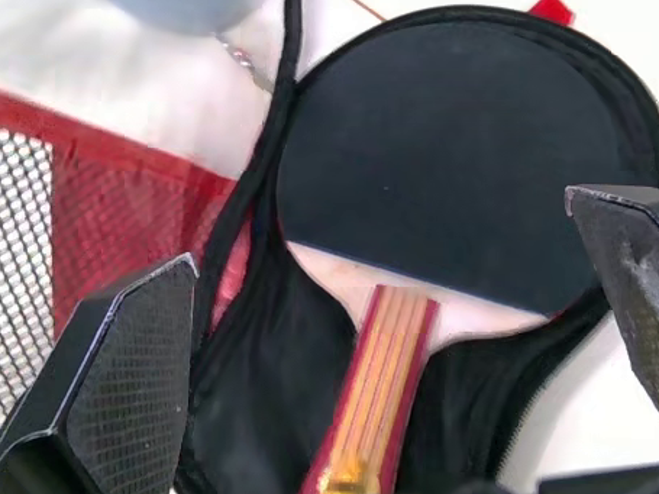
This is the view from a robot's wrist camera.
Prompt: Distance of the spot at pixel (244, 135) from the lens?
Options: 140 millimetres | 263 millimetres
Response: 263 millimetres

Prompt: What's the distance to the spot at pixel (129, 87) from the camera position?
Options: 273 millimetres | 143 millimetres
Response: 273 millimetres

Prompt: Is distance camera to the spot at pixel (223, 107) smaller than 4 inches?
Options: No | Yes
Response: No

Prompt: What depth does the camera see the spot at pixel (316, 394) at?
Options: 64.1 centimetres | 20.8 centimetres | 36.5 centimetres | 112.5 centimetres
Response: 20.8 centimetres

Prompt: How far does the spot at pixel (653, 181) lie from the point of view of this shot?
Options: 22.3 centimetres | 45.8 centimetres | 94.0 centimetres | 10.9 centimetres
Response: 22.3 centimetres

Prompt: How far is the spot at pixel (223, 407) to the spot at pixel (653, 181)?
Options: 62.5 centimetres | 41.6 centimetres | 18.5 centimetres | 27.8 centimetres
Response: 18.5 centimetres

